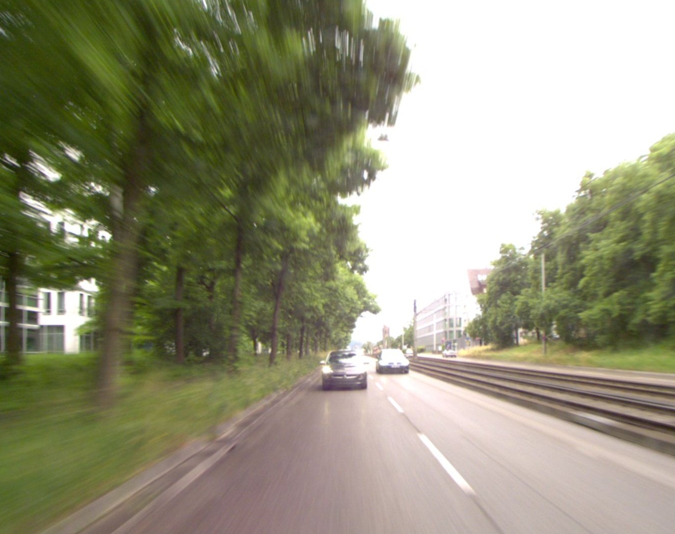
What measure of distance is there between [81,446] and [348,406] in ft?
26.7

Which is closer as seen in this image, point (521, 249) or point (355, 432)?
point (355, 432)

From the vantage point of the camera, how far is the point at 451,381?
1856cm

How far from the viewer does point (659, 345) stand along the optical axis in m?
30.7

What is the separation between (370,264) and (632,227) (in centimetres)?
2480

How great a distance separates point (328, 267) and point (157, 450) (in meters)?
16.9

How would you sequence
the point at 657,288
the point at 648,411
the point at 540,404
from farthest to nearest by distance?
the point at 657,288 → the point at 540,404 → the point at 648,411

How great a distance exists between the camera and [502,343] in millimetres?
63600

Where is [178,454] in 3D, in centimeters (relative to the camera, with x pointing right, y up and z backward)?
(-217, -256, -595)

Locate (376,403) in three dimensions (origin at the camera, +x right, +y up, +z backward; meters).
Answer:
(1.15, -3.95, -12.81)

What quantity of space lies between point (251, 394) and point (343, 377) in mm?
5669

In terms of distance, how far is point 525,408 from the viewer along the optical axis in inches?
420

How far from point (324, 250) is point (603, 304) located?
25.0 metres

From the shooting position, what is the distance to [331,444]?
24.8 feet

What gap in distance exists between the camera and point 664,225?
31.2 m

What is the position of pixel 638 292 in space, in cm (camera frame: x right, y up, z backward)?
(2232, -198, -3365)

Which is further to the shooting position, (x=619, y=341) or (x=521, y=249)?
(x=521, y=249)

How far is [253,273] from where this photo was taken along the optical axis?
16999 mm

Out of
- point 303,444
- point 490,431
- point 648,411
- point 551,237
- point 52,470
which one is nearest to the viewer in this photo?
point 52,470

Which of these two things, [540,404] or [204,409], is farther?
[540,404]

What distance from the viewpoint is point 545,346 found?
144ft

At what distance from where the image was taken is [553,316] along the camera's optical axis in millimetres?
47376

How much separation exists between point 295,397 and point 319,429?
647 centimetres
